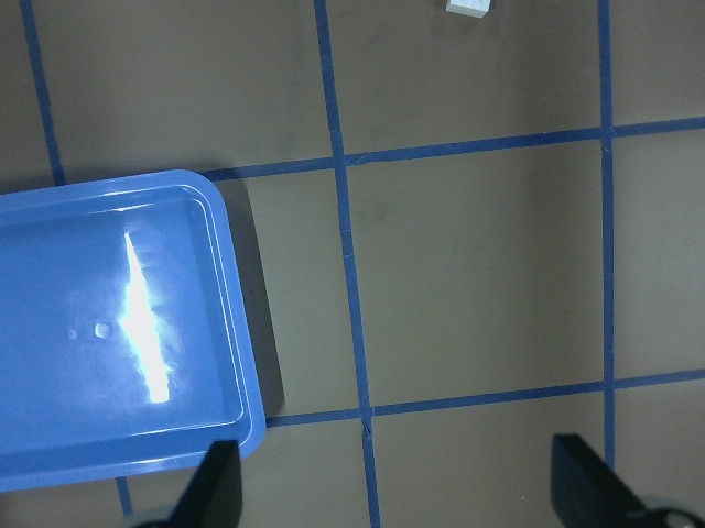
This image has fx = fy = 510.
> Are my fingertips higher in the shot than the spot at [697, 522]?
yes
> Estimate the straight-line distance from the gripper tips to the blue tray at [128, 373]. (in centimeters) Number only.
39.4
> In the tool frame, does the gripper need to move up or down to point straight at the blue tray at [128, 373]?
down
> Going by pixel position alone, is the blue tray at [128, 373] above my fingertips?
yes
